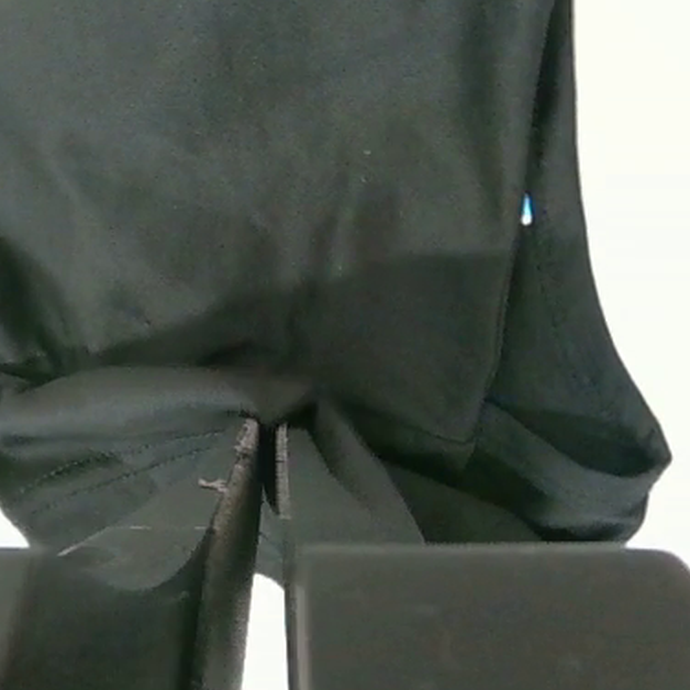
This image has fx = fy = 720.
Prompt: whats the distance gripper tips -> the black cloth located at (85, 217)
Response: The black cloth located at (85, 217) is 10.7 cm away.

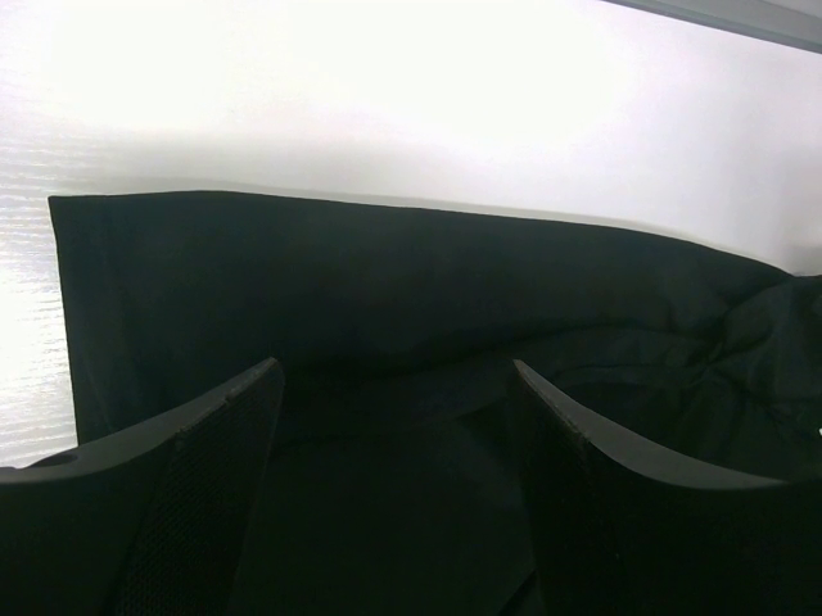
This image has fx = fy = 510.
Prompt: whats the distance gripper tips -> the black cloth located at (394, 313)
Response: The black cloth located at (394, 313) is 11.1 cm away.

